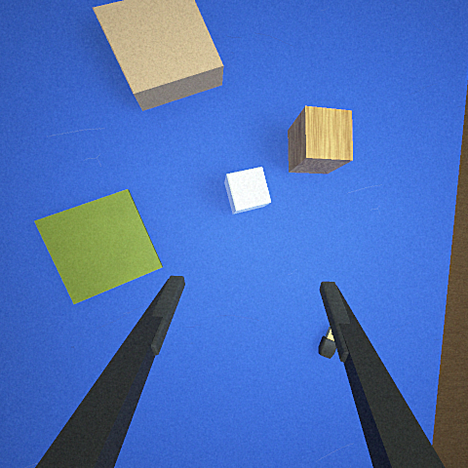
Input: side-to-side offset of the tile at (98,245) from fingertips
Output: left by 13.9 centimetres
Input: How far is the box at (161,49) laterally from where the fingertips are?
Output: left by 8.1 centimetres
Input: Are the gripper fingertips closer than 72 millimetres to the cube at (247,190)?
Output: no
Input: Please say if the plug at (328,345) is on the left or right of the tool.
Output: right
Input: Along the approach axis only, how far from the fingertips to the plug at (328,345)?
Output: 4.8 centimetres
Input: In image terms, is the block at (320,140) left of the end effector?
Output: no
